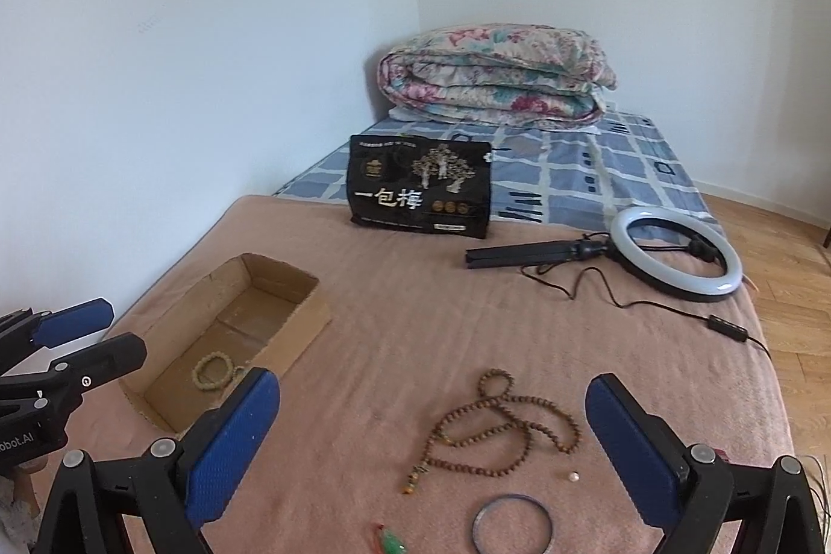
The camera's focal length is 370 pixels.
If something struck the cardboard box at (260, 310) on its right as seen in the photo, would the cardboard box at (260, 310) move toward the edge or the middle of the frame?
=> The edge
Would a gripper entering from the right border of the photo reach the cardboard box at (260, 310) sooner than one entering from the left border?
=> No
